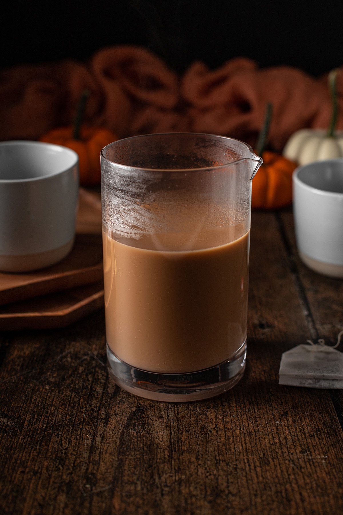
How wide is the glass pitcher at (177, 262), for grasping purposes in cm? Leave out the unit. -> 7.9
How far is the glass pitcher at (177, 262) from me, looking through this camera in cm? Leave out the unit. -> 43.4
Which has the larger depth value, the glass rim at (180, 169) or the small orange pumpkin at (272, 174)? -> small orange pumpkin
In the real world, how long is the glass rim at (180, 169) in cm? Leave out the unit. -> 8.3
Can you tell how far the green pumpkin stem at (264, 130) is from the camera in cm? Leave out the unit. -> 75.6
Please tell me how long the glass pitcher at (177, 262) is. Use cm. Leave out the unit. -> 14.9
